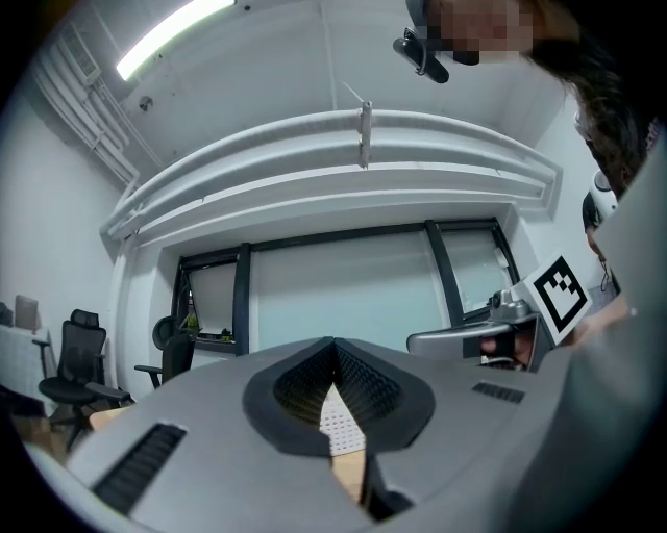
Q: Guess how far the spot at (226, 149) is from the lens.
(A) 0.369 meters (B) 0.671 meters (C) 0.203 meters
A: (B)
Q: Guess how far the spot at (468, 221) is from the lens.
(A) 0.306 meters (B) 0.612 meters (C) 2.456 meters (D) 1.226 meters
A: (D)
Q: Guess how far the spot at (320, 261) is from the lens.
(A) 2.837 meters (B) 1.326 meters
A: (B)
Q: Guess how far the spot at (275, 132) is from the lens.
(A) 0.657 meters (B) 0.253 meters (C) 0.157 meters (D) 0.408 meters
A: (A)
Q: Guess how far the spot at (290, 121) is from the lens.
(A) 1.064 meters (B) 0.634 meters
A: (B)
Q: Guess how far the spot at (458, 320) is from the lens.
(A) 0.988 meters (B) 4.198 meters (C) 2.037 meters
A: (A)
